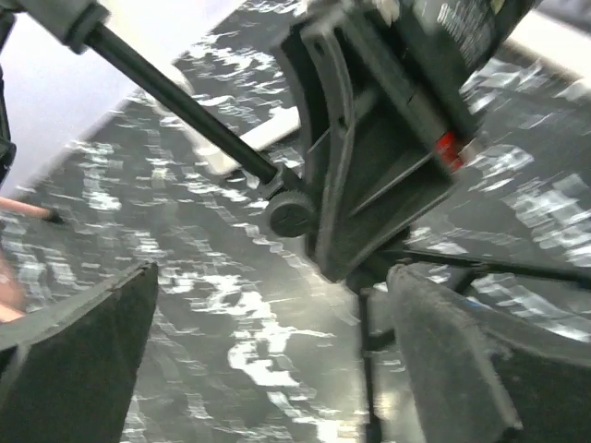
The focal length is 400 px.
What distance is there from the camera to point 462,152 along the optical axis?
7.95 inches

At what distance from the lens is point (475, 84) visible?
19.19 inches

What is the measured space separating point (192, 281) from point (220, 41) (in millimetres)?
455

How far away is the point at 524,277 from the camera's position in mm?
349

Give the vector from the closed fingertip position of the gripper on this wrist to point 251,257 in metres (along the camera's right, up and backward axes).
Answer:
(-0.037, -0.018, -0.269)

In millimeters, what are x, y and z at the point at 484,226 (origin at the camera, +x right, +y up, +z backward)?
(178, -5, -384)

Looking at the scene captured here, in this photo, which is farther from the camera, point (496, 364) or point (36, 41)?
point (36, 41)

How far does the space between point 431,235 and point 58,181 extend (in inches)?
19.90

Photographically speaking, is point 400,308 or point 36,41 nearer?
point 400,308

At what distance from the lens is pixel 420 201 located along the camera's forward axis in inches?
8.34

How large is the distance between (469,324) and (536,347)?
1.7cm

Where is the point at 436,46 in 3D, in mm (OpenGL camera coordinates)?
(62, 78, -180)

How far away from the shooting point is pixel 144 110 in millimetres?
610

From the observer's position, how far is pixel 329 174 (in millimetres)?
202

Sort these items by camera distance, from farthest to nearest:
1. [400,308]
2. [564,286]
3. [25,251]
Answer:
[25,251]
[564,286]
[400,308]

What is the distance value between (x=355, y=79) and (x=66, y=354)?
6.24 inches

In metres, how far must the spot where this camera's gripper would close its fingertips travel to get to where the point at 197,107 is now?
0.085

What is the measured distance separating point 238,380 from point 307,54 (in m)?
0.273

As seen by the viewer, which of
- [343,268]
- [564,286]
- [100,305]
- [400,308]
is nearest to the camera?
[100,305]

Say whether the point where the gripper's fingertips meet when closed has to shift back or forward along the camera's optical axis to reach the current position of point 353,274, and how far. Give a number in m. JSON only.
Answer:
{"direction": "forward", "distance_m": 0.085}

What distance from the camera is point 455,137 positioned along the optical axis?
7.78 inches

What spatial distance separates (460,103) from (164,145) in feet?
1.474

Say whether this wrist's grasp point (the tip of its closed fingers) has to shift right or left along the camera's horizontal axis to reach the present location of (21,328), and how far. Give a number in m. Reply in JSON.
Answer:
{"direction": "left", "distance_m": 0.050}

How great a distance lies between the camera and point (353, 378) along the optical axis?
1.084ft

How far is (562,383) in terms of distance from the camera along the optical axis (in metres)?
0.062

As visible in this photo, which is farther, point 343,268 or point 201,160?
point 201,160

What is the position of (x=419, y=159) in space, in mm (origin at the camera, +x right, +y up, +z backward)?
(60, 30, -197)
